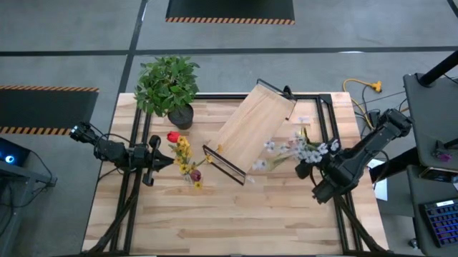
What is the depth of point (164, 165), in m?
0.842
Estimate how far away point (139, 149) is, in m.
0.779
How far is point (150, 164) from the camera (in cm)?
81.4
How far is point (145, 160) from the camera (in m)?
0.815
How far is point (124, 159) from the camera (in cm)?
79.6
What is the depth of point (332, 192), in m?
0.716
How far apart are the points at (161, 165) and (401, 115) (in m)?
0.815
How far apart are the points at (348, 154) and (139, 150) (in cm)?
77.5
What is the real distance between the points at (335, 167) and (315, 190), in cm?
11.3
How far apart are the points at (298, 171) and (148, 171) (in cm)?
53.2
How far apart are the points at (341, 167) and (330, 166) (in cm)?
8.9
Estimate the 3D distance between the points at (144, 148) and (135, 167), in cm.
10.1
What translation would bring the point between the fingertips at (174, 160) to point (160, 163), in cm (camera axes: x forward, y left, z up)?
-1.6, 4.5, -0.8
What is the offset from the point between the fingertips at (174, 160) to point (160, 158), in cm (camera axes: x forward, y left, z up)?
0.5, 5.2, 0.7
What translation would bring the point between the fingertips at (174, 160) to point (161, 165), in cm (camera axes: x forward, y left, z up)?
0.6, 4.9, -1.7
